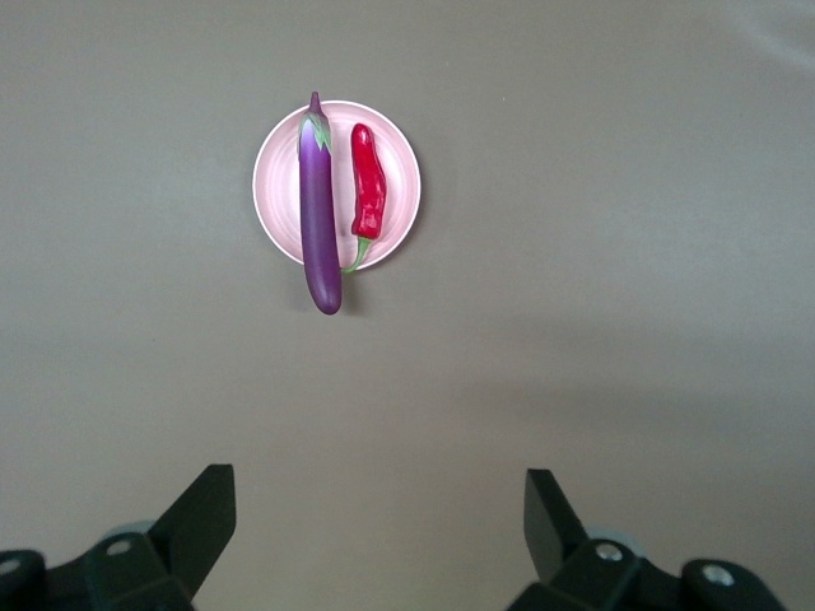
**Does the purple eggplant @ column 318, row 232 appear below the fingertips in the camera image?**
Nope.

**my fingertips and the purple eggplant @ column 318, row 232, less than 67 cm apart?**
Yep.

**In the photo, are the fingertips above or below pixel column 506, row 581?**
Above.

